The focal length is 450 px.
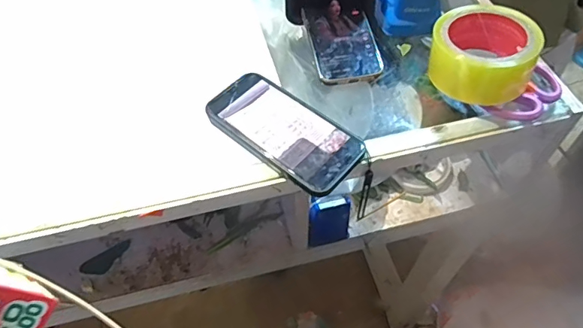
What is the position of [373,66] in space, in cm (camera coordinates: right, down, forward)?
(9.0, -10.8, 48.3)

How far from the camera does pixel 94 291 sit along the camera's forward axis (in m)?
0.526

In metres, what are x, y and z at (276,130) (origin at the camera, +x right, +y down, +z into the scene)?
(-0.015, -0.034, 0.439)

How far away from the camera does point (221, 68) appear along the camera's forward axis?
1.745 feet

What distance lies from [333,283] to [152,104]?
75.7cm

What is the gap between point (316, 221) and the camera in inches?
20.11

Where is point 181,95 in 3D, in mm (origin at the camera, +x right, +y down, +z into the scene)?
(-130, -81, 521)

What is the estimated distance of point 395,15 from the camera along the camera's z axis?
513mm

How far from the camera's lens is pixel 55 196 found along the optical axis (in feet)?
1.412

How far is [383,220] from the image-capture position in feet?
1.892

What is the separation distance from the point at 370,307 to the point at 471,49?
77.0 centimetres

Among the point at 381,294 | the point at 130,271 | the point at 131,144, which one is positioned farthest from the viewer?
the point at 381,294

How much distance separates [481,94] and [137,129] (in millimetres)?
367

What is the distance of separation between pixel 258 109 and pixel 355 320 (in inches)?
31.46

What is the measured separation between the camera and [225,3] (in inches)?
23.44

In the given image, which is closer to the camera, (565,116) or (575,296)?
(565,116)

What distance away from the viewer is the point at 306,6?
523mm

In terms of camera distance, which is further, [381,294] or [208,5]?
[381,294]

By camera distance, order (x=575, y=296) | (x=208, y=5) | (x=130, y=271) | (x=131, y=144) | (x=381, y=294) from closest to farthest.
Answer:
1. (x=131, y=144)
2. (x=130, y=271)
3. (x=208, y=5)
4. (x=575, y=296)
5. (x=381, y=294)

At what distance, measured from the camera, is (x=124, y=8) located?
628mm

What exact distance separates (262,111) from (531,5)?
0.563m

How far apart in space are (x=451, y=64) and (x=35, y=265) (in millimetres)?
512

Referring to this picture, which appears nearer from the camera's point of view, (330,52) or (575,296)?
(330,52)
